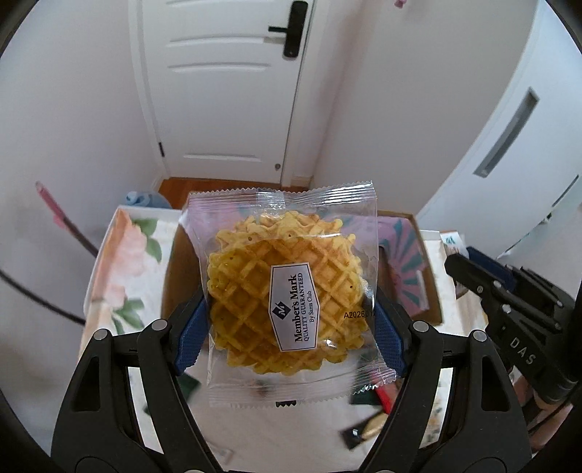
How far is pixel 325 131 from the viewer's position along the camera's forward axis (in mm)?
1122

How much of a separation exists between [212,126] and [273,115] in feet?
1.091

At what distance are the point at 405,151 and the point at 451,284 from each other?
0.989 ft

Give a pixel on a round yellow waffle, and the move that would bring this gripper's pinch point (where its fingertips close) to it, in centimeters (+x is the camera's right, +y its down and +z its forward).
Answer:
[287, 291], offset (-0.1, -0.4, -3.4)

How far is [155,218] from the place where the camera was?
33.2cm

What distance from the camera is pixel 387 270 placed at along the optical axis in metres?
0.345

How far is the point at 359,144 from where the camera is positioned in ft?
2.286

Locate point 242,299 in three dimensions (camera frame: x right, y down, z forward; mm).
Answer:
(-22, 35, 96)

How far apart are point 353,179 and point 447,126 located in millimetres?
456

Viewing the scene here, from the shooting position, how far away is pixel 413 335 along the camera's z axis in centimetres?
6.9

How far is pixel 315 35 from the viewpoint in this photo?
0.678m

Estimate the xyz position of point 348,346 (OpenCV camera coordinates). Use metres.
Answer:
(0.030, 0.065, 0.101)

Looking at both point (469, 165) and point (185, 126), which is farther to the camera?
point (185, 126)

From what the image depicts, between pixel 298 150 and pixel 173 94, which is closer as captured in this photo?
pixel 173 94

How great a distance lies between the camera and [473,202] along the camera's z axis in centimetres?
35.2

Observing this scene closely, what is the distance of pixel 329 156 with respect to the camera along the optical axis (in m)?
1.054

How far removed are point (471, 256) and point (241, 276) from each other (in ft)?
0.585

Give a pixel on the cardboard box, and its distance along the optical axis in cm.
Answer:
(171,277), 20.4 cm

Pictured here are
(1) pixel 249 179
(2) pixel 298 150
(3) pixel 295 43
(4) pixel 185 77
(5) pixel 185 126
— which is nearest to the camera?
(3) pixel 295 43
